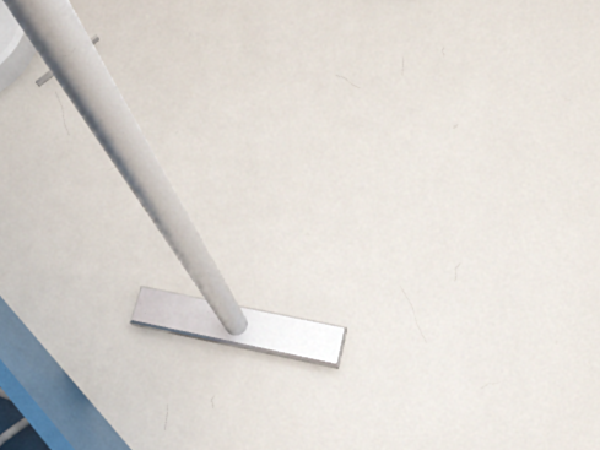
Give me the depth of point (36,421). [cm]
43.9
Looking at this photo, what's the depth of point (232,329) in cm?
59.4
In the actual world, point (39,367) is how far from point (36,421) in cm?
10.8
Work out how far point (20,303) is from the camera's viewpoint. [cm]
64.8
